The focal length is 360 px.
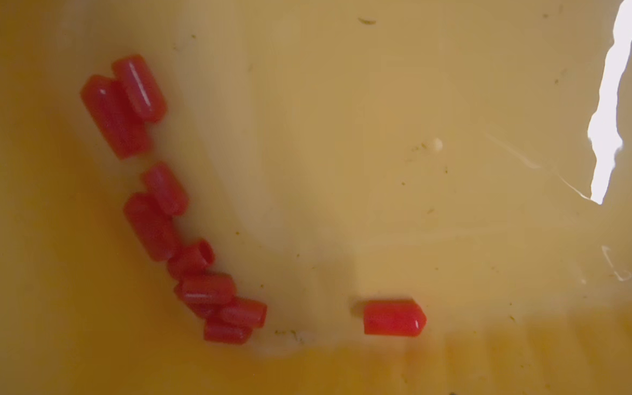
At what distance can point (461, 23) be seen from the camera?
0.310ft

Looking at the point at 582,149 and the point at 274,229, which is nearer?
the point at 582,149

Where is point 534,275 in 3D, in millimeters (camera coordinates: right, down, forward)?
(78, 26, 119)

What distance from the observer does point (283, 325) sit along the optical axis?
0.496 ft

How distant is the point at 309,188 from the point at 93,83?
2.77 inches

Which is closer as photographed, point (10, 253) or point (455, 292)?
point (10, 253)

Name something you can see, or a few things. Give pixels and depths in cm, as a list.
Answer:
- storage box (395, 32): 9.9 cm

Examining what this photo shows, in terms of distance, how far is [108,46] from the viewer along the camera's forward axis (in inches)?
4.63

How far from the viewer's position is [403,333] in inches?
5.37

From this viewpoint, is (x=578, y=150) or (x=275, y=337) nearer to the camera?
(x=578, y=150)

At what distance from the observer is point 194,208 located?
13.6 centimetres

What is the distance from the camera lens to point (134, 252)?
13.6 centimetres

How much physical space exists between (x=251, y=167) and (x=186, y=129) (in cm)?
2.3

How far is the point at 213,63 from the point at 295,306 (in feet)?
0.288

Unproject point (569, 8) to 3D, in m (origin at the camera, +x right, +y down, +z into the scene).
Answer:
(0.066, -0.046, 0.087)

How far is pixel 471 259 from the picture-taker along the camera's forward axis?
0.122m

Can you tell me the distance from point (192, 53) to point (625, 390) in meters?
0.169

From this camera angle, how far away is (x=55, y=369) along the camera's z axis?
0.357ft
